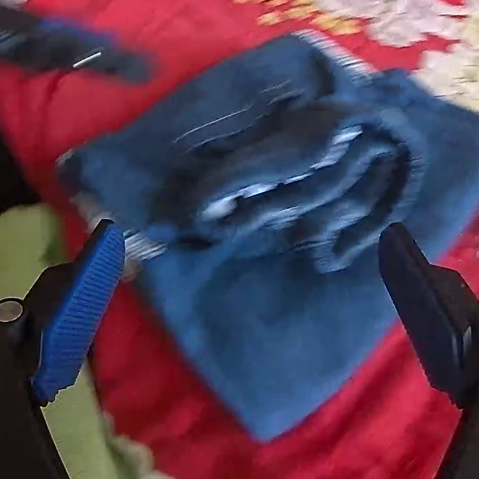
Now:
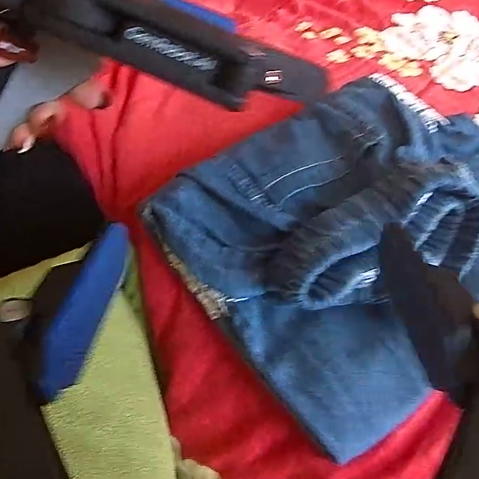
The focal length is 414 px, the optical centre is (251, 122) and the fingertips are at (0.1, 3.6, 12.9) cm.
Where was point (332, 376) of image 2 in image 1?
[247, 342]
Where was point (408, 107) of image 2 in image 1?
[334, 61]
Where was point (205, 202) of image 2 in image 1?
[124, 160]
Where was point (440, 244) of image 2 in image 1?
[366, 193]
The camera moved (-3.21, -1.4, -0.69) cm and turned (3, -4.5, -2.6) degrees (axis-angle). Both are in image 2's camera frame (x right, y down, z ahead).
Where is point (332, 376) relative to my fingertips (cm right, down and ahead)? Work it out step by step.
In image 1: (247, 342)
Lens distortion: too large to triangulate
Depth by eye ≈ 17.2 cm
Right of the camera ≈ 4.0 cm
Down from the camera ≈ 12.4 cm
Offset = (right, down, depth) - fingertips = (4.0, 12.4, 17.2) - (0.1, 3.6, 12.9) = (3.9, 8.8, 4.3) cm
Would closing now pinch that exact spot? no
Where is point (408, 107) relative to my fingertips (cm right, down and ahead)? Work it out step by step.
In image 1: (334, 61)
Lens distortion: too large to triangulate
Depth by eye ≈ 26.6 cm
Right of the camera ≈ 10.6 cm
Down from the camera ≈ -1.0 cm
Offset = (right, down, depth) - fingertips = (10.6, -1.0, 26.6) - (0.1, 3.6, 12.9) = (10.5, -4.6, 13.7) cm
Would closing now pinch that exact spot? no
